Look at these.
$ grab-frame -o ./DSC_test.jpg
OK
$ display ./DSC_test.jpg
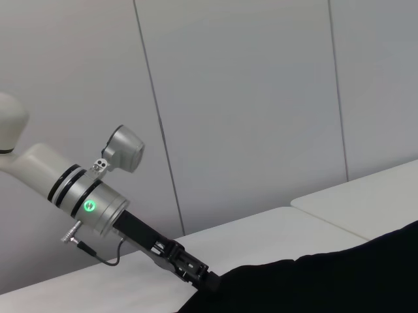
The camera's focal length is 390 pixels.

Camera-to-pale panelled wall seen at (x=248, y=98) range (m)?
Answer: Roughly 0.804m.
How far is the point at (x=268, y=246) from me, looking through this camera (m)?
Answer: Roughly 0.633m.
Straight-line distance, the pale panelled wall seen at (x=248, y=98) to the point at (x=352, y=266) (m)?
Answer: Roughly 0.406m.
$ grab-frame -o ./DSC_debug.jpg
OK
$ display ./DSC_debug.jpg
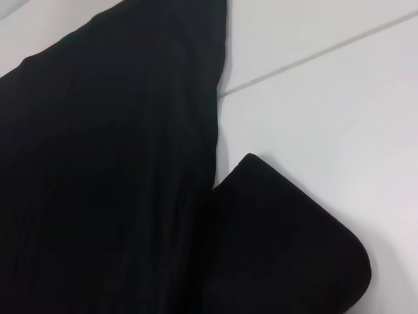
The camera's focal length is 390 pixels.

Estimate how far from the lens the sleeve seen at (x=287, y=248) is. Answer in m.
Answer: Roughly 0.248m.
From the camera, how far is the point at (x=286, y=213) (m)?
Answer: Roughly 0.263m.
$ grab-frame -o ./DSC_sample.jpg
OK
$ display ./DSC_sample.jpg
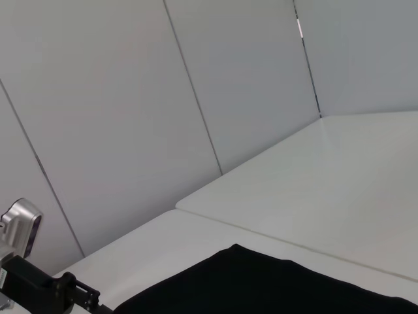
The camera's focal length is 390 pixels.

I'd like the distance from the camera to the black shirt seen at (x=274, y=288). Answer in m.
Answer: Roughly 0.511m.
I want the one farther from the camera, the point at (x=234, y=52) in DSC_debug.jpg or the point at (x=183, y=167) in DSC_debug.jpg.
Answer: The point at (x=234, y=52) in DSC_debug.jpg.
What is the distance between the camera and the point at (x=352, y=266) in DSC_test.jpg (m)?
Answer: Roughly 0.512m.
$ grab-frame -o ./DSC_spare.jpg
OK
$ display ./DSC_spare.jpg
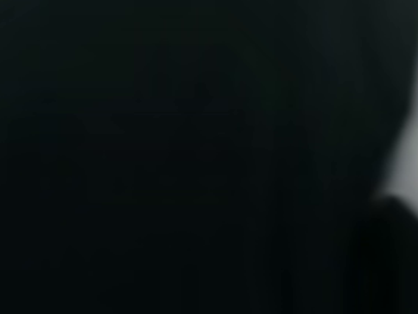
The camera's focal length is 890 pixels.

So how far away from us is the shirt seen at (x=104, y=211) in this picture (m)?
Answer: Roughly 0.394m.
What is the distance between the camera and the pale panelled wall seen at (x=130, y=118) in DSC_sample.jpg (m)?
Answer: Roughly 0.903m.
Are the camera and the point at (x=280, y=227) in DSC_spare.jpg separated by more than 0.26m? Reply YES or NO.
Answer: YES.
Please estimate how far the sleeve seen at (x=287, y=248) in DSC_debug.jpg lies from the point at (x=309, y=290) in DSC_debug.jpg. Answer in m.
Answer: Roughly 0.029m.
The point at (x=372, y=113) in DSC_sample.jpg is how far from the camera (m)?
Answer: Roughly 1.072m.
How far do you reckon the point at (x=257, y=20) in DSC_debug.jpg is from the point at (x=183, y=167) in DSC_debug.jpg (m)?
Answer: Roughly 0.177m.
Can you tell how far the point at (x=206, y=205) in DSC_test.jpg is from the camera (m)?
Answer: Roughly 0.821m.
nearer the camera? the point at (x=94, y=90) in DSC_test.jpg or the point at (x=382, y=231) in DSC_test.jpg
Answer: The point at (x=382, y=231) in DSC_test.jpg.
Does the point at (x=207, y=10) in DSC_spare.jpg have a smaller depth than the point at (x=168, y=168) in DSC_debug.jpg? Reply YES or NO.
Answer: NO.
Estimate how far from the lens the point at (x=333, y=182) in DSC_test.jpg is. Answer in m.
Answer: Roughly 0.897m.
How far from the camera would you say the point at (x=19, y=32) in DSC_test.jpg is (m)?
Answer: Roughly 0.672m.
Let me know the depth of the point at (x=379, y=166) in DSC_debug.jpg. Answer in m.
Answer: Roughly 0.241m.
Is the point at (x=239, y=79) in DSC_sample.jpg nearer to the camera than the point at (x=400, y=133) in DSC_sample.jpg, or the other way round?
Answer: The point at (x=400, y=133) in DSC_sample.jpg.
